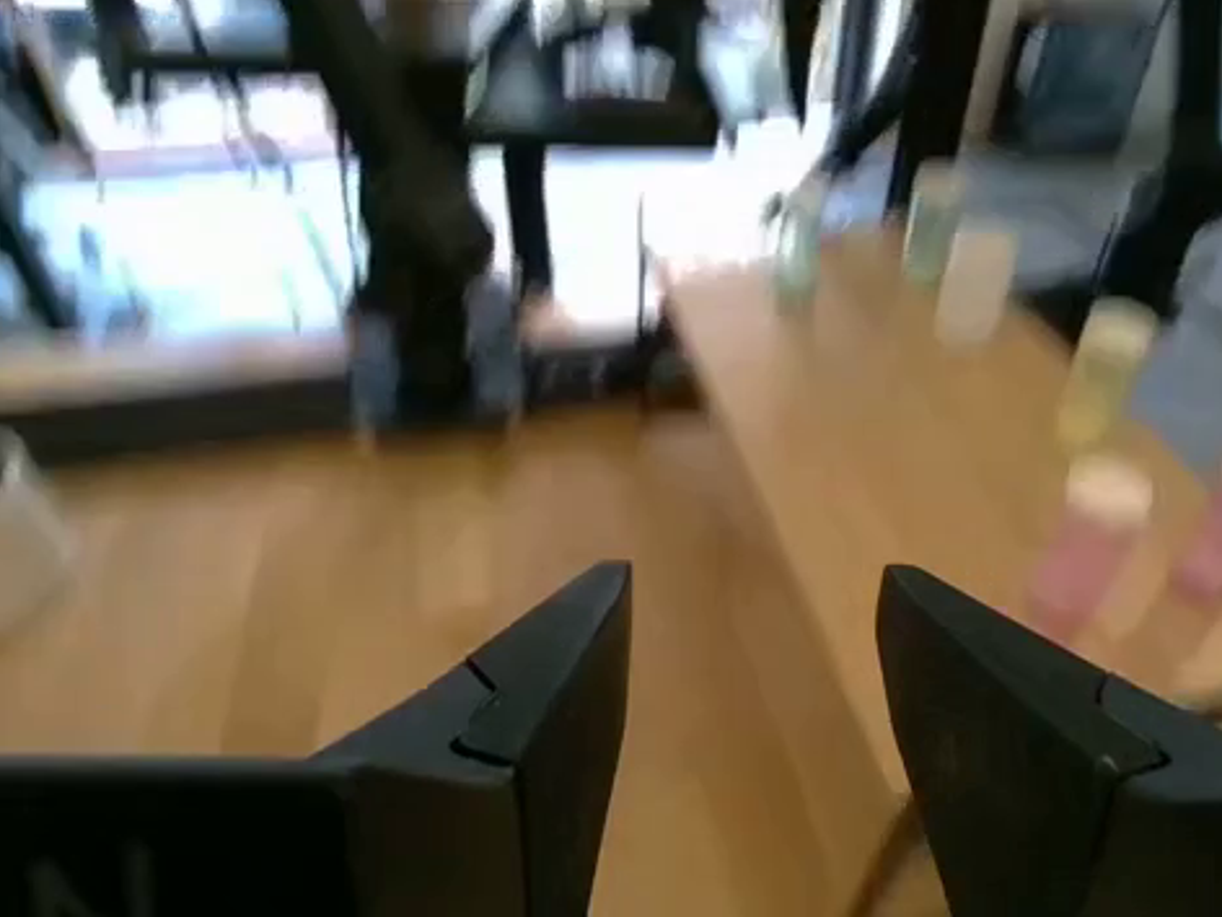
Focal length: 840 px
Operator: I need the width of the white cap @ x=1109, y=488. Give it in millimeters. Number only.
Robot: 28
Operator: Find the depth of the white cap @ x=1109, y=488. Give it in millimeters. Number only.
Robot: 278
